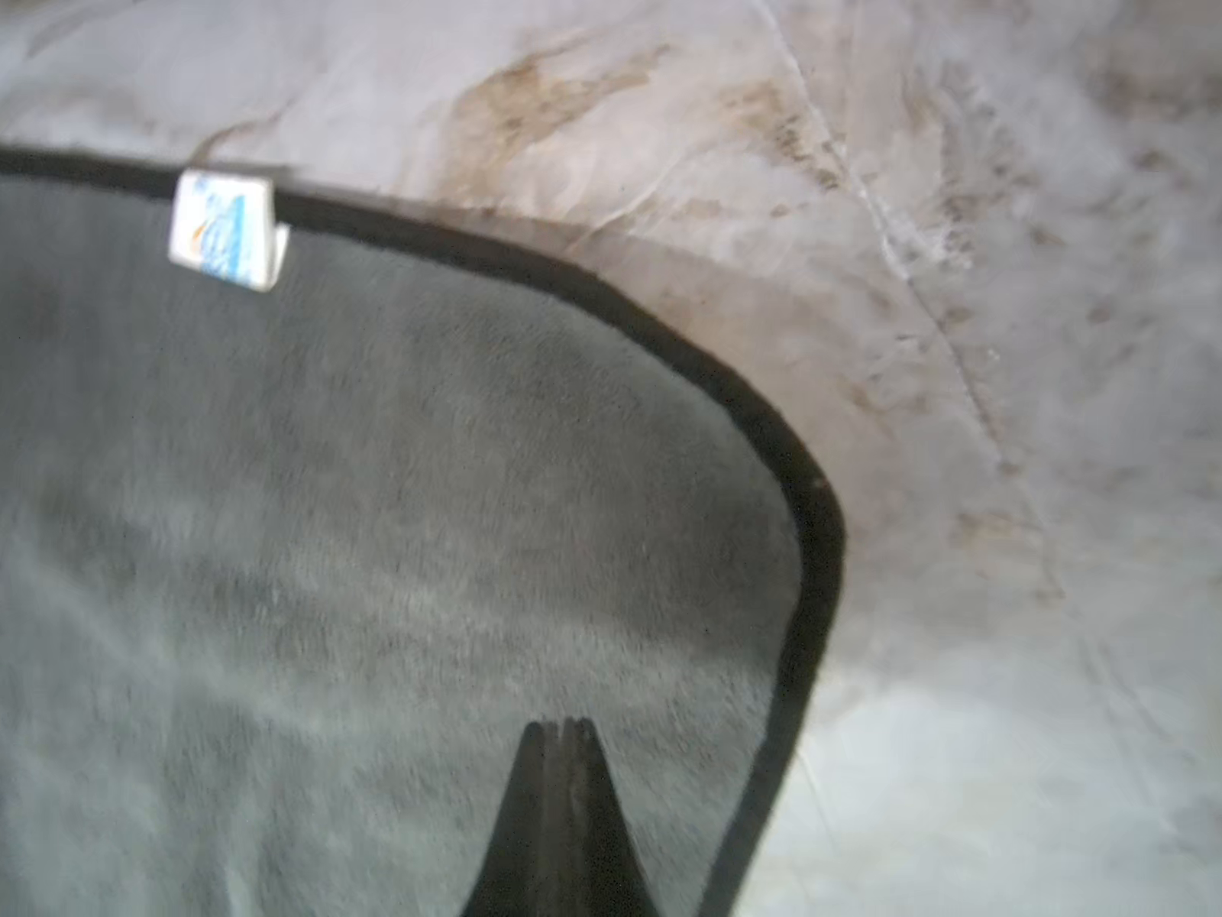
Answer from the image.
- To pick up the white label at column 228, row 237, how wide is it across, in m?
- Looks like 0.033 meters.
